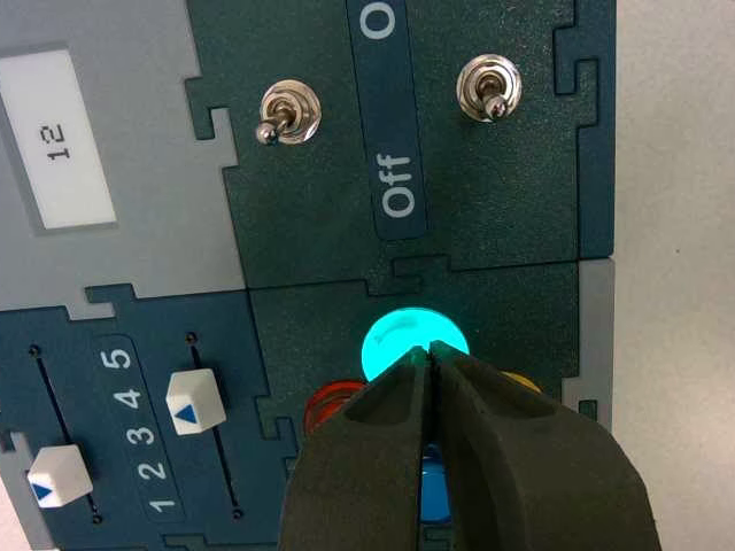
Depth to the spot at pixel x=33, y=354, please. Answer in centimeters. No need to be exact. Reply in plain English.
I'd estimate 17 centimetres.
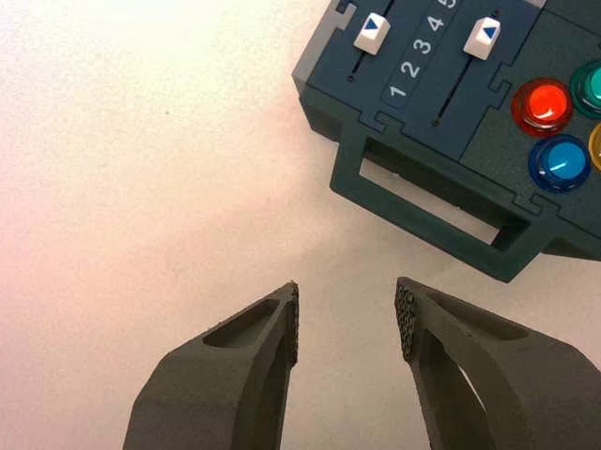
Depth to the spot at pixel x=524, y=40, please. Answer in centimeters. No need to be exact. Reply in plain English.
I'd estimate 22 centimetres.
